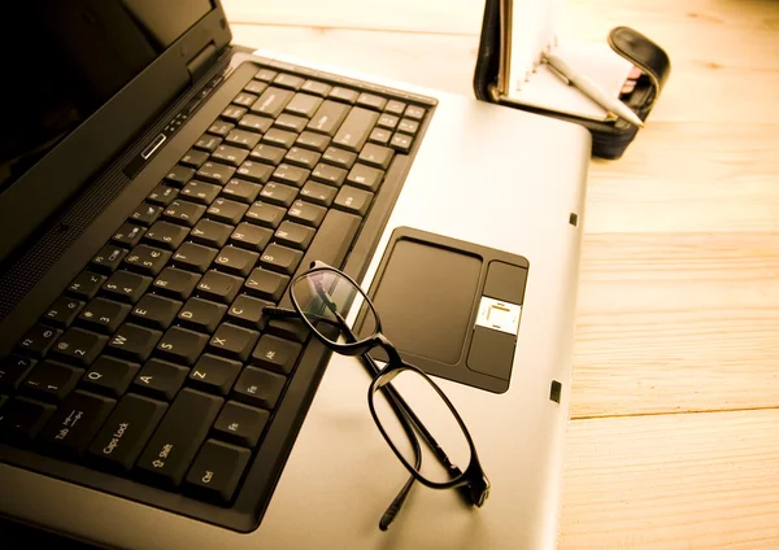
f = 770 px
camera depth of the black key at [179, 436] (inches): 12
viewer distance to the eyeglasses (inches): 12
